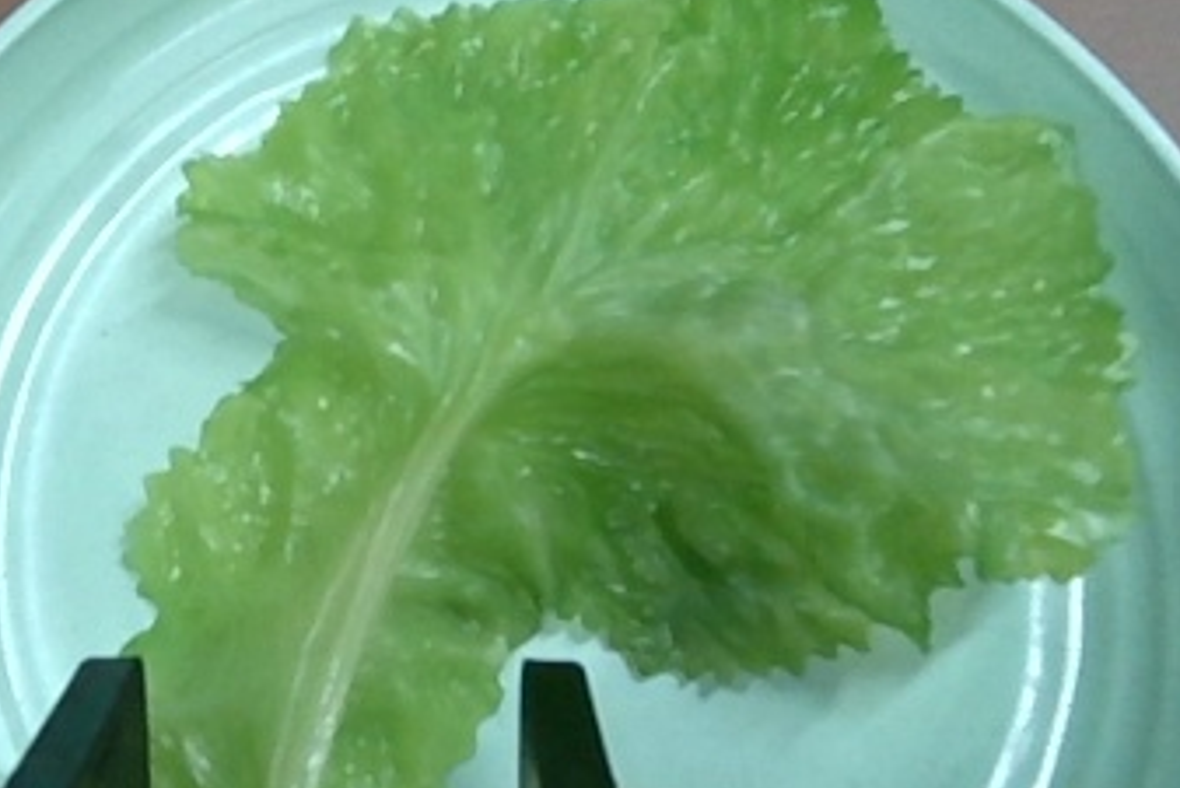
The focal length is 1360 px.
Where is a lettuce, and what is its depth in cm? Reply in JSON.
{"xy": [702, 344], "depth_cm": 16.8}
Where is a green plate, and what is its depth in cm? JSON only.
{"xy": [1129, 744], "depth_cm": 17.4}
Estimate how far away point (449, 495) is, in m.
0.172
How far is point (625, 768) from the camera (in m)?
0.173
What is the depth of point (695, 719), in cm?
17.6
